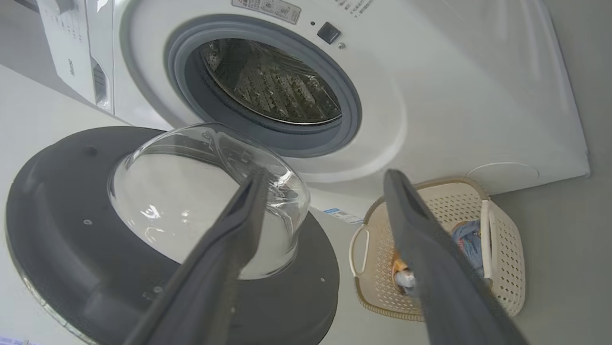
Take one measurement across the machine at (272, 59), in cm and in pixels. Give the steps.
Physical size: about 95.8 cm
Endpoints: (53, 59), (562, 59)
Size in pixels = 562 - 53 = 509 px
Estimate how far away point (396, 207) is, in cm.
9.3
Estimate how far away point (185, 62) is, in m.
0.467
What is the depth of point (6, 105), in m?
1.447
